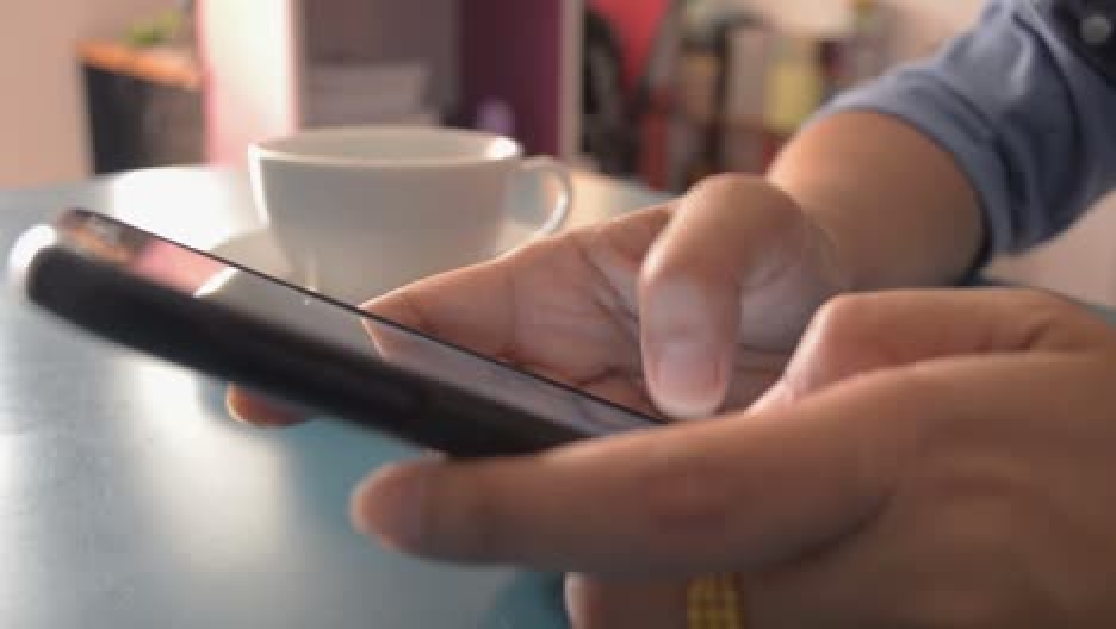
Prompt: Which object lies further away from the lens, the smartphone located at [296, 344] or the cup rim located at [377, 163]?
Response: The cup rim is the farther one.

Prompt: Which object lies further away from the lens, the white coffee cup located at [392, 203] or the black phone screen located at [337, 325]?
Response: The white coffee cup is the farther one.

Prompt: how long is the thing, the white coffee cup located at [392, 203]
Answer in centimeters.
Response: Roughly 9.9 cm.

